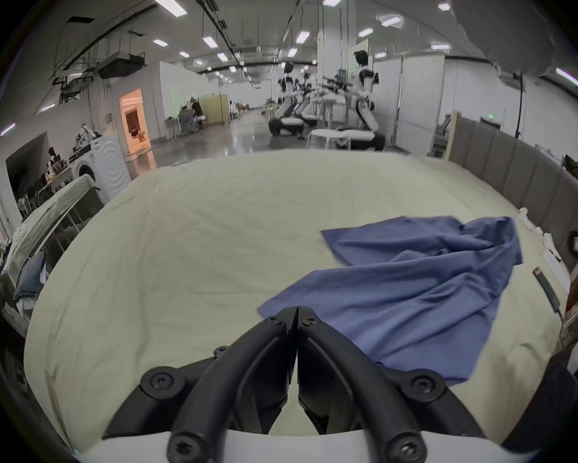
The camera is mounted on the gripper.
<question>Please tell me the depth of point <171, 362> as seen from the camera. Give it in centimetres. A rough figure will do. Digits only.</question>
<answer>16</answer>
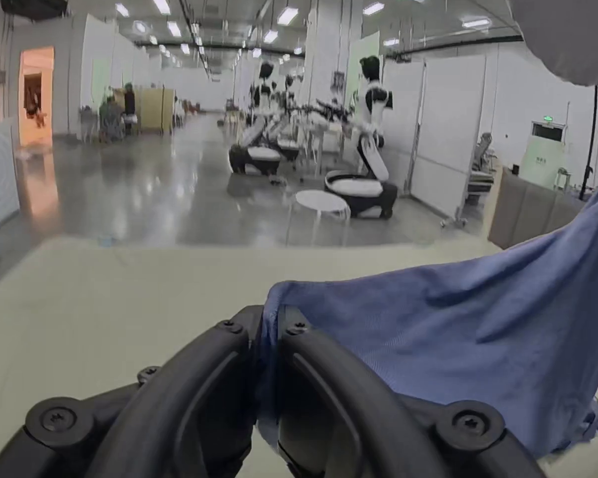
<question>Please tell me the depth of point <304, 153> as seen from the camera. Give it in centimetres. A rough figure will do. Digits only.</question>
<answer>523</answer>
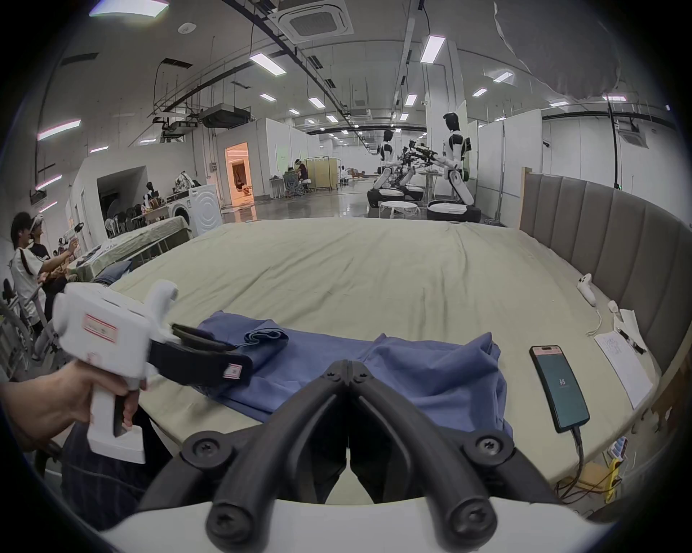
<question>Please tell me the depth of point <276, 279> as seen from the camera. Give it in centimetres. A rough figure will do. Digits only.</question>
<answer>50</answer>
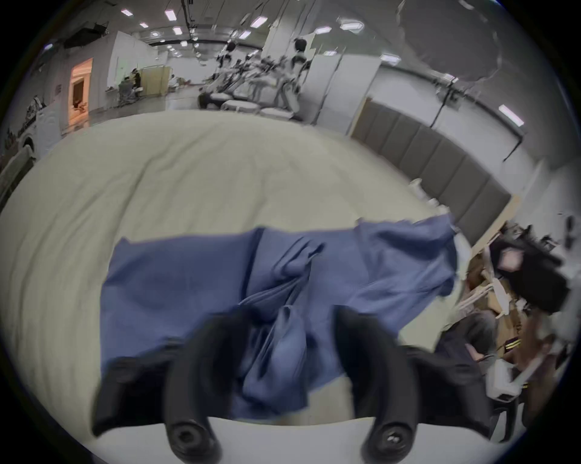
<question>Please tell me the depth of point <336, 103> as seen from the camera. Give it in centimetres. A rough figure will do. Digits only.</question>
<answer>241</answer>
